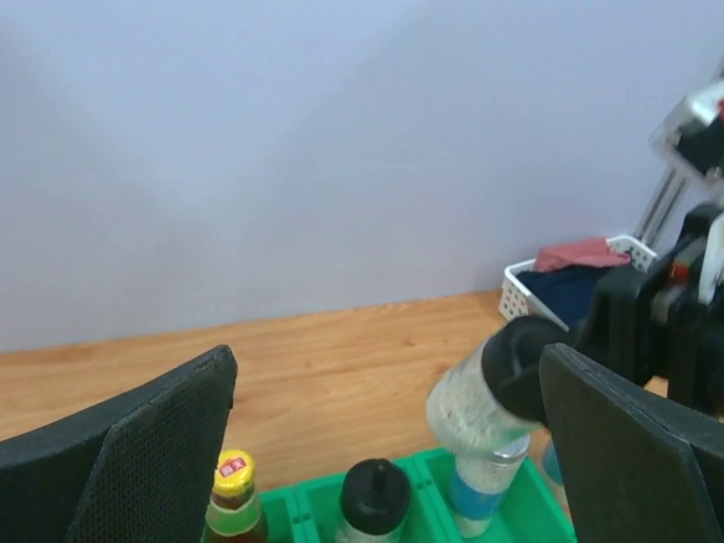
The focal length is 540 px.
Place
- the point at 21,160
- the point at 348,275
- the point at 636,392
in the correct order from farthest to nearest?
the point at 348,275, the point at 21,160, the point at 636,392

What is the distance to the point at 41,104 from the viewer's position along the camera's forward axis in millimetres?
534

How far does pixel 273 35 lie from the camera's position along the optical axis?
0.553m

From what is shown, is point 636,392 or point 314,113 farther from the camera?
point 314,113

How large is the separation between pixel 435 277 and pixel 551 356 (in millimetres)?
697

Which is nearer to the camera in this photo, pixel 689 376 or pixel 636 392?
pixel 636 392

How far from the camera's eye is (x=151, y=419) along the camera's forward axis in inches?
3.67

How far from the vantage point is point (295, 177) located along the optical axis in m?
0.661

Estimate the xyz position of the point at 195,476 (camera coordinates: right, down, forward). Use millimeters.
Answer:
(-35, 43, 113)

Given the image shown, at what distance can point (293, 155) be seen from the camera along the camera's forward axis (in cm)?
64.0

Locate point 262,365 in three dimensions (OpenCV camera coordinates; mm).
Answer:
(-131, 124, 715)

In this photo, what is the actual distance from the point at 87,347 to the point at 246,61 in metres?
0.421

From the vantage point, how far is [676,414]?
3.63 inches

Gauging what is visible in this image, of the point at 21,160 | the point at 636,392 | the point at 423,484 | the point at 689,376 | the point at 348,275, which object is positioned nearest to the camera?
the point at 636,392

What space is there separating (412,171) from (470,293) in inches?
10.52

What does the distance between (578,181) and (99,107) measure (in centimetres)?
64.2

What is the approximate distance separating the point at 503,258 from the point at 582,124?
233 mm

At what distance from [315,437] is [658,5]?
2.242 ft

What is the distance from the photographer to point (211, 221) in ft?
2.177

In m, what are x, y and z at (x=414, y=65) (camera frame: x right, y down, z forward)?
(0.061, -0.236, 0.614)

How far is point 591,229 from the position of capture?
0.875 meters

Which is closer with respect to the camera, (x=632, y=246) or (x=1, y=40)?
(x=1, y=40)

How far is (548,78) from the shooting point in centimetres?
67.4
